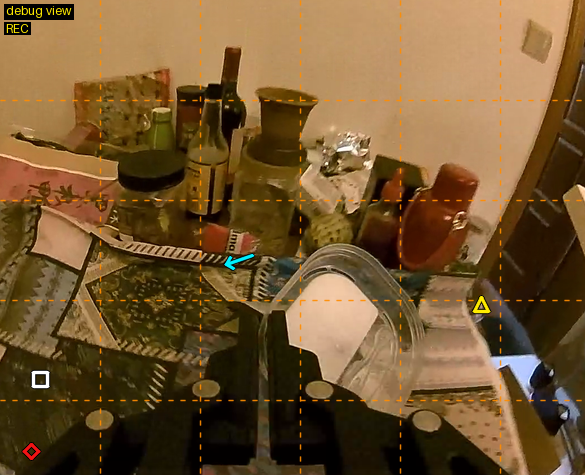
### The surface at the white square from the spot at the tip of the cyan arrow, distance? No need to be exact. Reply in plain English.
Somewhere around 0.29 m.

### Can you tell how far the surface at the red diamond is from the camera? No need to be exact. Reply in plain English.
Estimated at 0.22 m.

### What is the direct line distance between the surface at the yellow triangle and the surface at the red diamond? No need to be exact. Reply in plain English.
Around 0.98 m.

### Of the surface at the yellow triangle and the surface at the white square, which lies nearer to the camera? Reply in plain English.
Should be the surface at the white square.

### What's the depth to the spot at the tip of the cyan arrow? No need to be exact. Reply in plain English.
Roughly 0.47 m.

